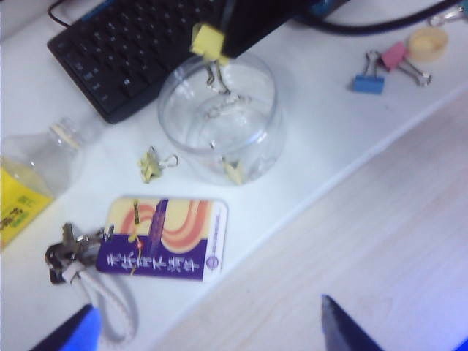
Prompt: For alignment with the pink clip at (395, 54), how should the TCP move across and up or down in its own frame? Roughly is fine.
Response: Go 15 centimeters to the right and 3 centimeters up.

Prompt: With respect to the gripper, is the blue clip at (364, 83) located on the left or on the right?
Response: That's right.

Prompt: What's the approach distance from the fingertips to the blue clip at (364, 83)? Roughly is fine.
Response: That'd be 24 centimeters.

